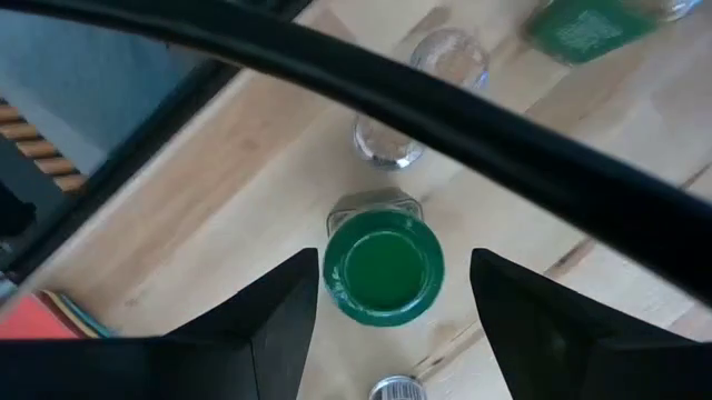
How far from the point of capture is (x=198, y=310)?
0.802ft

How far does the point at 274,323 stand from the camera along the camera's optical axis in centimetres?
6.8

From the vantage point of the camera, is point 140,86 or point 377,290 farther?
point 140,86

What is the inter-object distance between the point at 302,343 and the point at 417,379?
19.3 cm

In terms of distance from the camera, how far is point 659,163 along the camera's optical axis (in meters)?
0.235

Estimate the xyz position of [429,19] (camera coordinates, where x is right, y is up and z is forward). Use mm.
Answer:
(43, 116, 227)

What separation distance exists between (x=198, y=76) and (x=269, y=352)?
0.705ft

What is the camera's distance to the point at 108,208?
238 mm

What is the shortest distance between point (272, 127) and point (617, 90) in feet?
0.739

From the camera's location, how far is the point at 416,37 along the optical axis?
0.747ft

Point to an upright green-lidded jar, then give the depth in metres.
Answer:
[384,267], 0.127 metres

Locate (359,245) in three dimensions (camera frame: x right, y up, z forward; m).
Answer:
(-0.001, -0.015, 0.126)

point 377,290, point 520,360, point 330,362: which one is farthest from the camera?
point 330,362

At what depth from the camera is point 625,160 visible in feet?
0.773

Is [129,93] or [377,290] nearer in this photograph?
[377,290]

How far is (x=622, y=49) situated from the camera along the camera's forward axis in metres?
0.228

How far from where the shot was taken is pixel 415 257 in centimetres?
12.6

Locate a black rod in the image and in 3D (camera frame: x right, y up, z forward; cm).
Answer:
[445,111], at (1.0, 1.1, 4.5)

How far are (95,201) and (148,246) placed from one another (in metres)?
0.046
